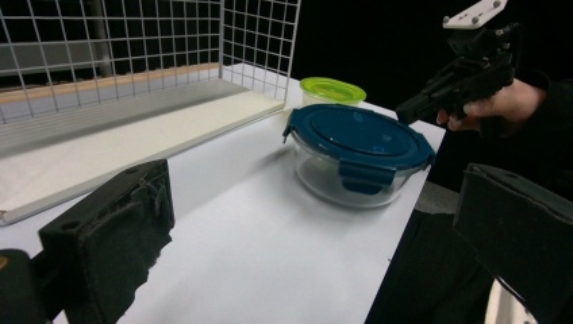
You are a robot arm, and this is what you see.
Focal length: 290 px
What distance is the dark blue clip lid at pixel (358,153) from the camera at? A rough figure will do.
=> 29 centimeters.
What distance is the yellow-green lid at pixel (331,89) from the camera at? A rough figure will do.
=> 47 centimeters.
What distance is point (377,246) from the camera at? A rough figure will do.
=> 26 centimeters.
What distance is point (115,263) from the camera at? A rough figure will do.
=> 7 centimeters.
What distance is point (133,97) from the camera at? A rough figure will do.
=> 43 centimeters.
